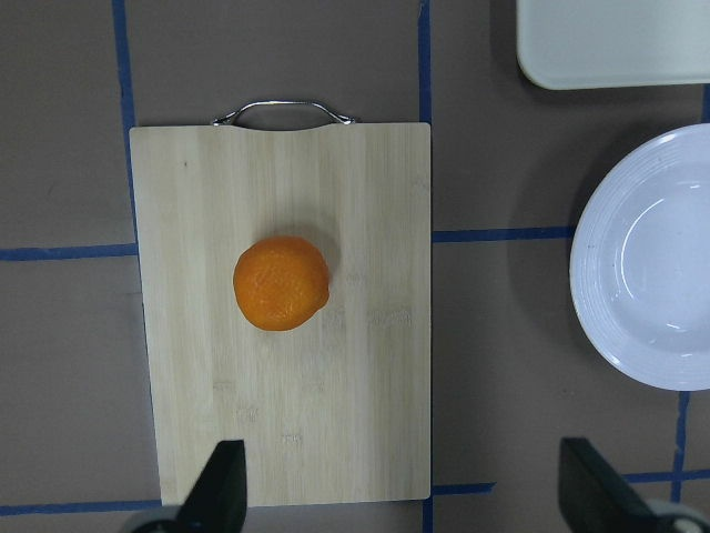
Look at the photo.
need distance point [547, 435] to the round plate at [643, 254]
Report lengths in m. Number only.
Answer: 0.186
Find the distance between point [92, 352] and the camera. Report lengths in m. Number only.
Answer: 0.446
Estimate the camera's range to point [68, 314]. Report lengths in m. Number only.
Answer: 0.439
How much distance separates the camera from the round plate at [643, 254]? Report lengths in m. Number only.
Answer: 0.447
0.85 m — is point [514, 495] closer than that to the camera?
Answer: Yes.
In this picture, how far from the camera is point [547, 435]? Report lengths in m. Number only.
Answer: 0.478
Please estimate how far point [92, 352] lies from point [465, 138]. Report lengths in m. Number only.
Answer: 0.369
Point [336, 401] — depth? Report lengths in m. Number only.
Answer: 0.454
